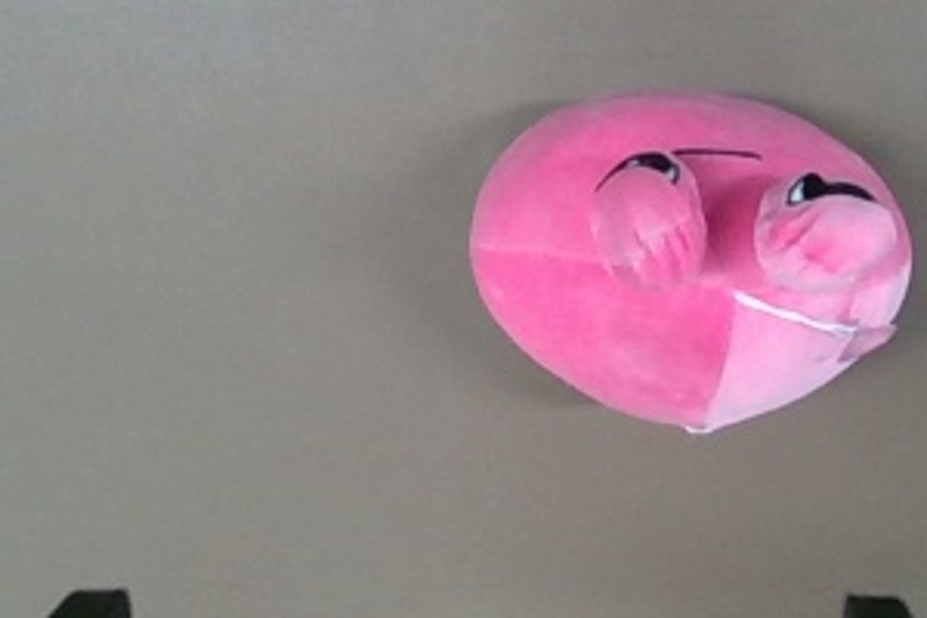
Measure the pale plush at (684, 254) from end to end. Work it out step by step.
Real size ≈ 18.0 cm
Edges: (482, 187), (892, 323)
Apparent size = √((892 - 482)² + (323 - 187)²) = 432 px
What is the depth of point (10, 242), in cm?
60.3
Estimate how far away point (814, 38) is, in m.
0.585
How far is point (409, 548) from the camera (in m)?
0.627
